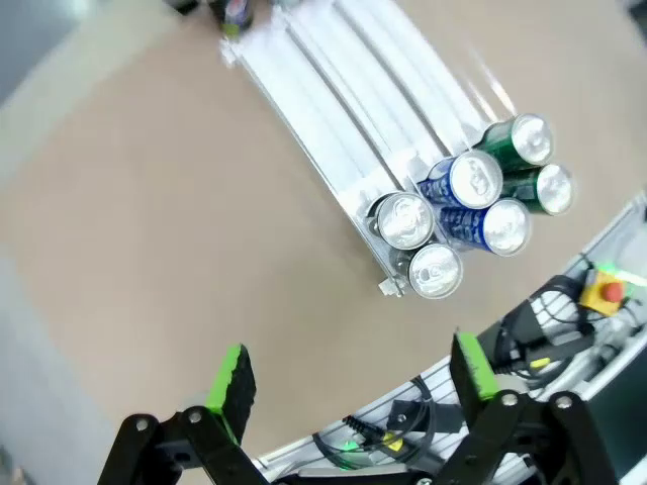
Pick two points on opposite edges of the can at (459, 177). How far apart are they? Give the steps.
Physical size ≈ 4.6 cm
Edge pixels: (452, 157), (470, 207)
Size in the image = √((470 - 452)² + (207 - 157)²) = 53 px
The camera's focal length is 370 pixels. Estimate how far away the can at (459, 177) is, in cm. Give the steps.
Distance = focal length · physical size / size in the image = 370 · 4.6 / 53 = 32.1 cm
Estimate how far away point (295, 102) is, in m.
0.426
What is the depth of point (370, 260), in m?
0.451
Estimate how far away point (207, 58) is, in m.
0.425
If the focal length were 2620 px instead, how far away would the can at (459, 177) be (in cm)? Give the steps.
Distance = focal length · physical size / size in the image = 2620 · 4.6 / 53 = 227.4 cm
